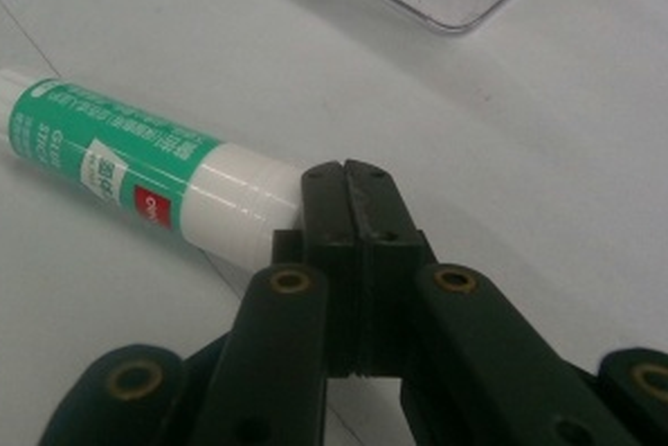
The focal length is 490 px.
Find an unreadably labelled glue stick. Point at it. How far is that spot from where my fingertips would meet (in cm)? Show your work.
Where the fingertips would meet: at (336, 203), depth: about 11.2 cm
Unreadably labelled glue stick: at (214, 192), depth: about 10.6 cm
Forward = object depth - fingertip depth = 10.6 - 11.2 = -0.6 cm
Right of the fingertips: about -2.7 cm
Down from the fingertips: about -0.3 cm
Total distance = sqrt(forward^2 + right^2 + down^2) = sqrt((-0.6)^2 + (-2.7)^2 + (-0.3)^2) = 2.8 cm
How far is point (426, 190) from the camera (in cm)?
12.7
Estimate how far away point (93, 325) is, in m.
0.119
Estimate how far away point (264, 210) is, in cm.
8.8
